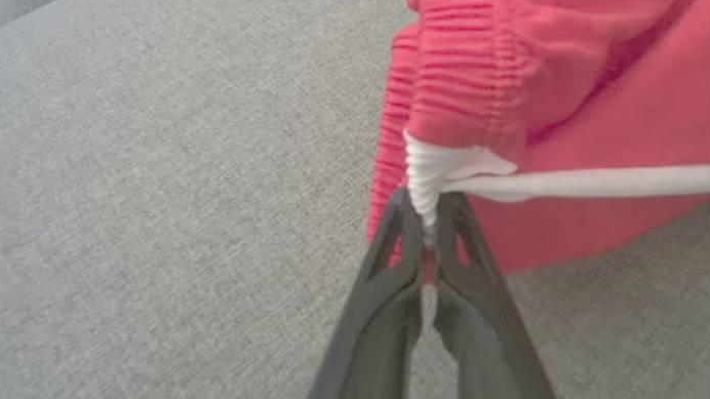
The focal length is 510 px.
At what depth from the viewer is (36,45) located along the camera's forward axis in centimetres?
27.5

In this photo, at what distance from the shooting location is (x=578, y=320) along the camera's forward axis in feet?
0.455

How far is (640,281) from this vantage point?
0.141m

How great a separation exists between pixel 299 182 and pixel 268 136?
26mm

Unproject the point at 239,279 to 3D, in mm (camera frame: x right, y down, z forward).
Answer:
(-34, 23, 162)

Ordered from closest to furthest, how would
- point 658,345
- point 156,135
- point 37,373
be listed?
1. point 658,345
2. point 37,373
3. point 156,135

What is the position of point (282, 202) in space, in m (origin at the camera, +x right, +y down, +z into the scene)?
(-0.024, 0.000, 0.174)

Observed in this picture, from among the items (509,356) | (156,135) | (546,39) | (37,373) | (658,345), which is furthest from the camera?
(156,135)

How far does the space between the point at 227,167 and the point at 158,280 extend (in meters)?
0.044

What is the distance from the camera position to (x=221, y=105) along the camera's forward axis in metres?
0.209

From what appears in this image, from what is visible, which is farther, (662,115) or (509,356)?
(662,115)

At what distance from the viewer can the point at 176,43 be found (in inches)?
9.57

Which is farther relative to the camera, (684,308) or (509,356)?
(684,308)

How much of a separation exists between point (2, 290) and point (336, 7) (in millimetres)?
166

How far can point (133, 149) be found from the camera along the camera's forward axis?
20.3cm

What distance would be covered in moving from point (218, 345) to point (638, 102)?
126mm

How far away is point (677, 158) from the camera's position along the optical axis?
10.4 centimetres

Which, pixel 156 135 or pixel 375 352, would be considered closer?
pixel 375 352

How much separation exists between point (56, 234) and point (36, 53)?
135 mm

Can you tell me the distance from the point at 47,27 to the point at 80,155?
0.132 meters

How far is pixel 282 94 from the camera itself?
205 millimetres

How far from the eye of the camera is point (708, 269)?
0.140 meters

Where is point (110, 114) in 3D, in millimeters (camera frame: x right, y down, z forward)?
(-101, -36, 219)
